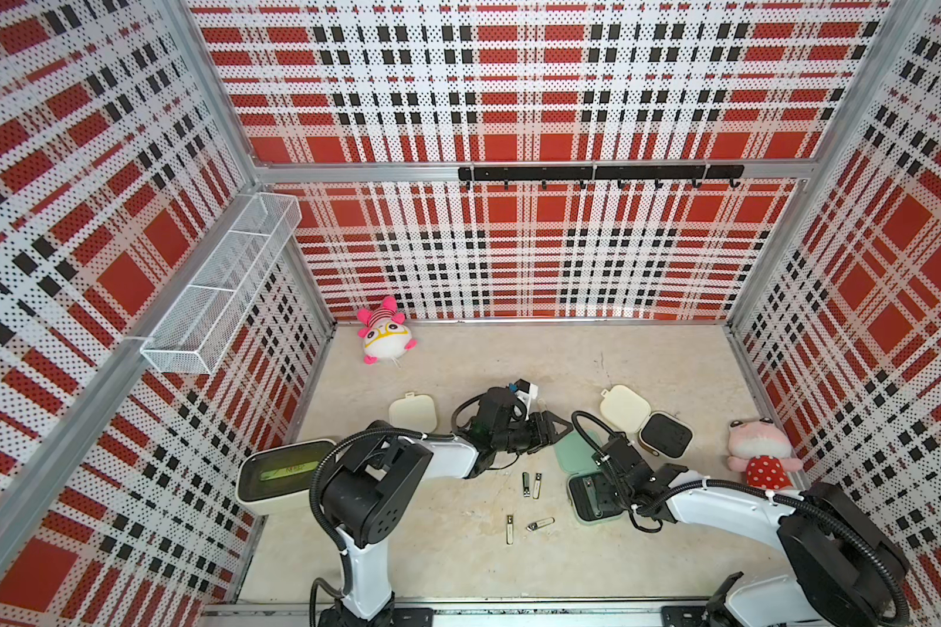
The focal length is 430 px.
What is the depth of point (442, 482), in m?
0.932
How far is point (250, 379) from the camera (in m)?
0.925
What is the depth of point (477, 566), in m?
0.833
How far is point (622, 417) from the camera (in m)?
1.020
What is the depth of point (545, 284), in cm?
120.8
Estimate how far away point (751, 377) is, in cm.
116.5
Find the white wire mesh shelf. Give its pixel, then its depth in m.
(194, 334), 0.698 m
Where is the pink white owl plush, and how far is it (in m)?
(385, 334), 1.104 m
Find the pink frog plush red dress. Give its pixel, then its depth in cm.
(760, 450), 91.9 cm
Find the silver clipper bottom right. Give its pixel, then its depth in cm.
(538, 524), 86.5 cm
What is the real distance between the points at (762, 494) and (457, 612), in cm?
56.5
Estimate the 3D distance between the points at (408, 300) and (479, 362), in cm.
29.7
